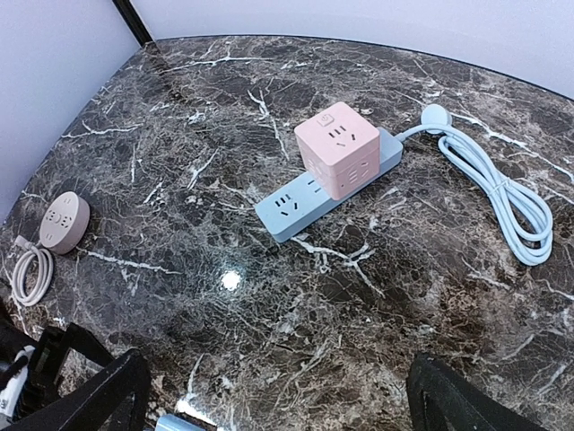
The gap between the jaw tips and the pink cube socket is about 20.4 centimeters.
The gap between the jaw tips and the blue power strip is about 23.3 centimeters.
